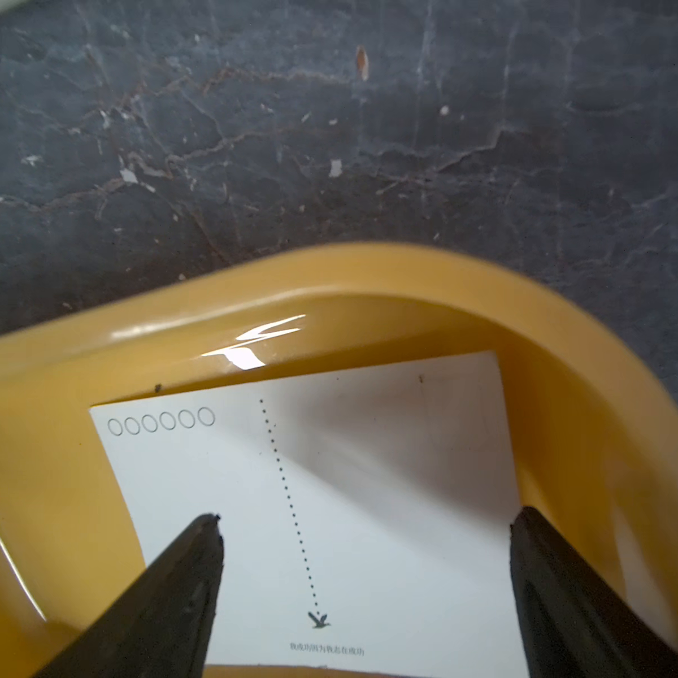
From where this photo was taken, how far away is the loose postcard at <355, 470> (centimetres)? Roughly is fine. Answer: 12
